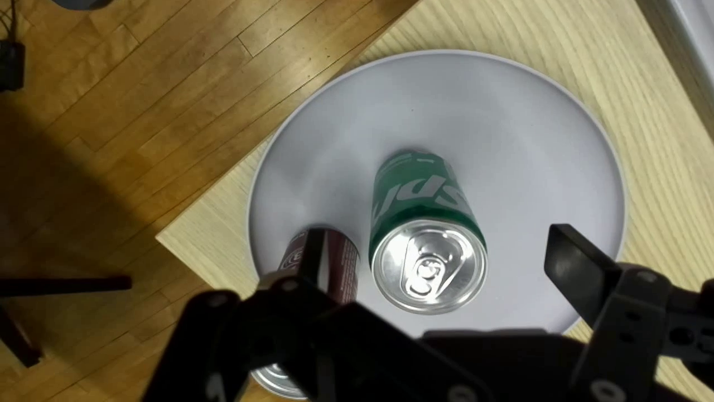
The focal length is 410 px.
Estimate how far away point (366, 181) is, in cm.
28.7
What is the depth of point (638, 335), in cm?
8.2
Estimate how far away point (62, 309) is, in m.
1.301
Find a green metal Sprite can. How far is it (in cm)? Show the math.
Pixel: (427, 244)
Endpoints: (371, 232), (481, 232)
Apparent span = 481 - 371 = 110 px
True span ≈ 5.1 cm
Depth = focal length · true span / apparent span = 410 · 5.1 / 110 = 19.0 cm
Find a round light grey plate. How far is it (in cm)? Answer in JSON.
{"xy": [459, 104], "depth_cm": 26.3}
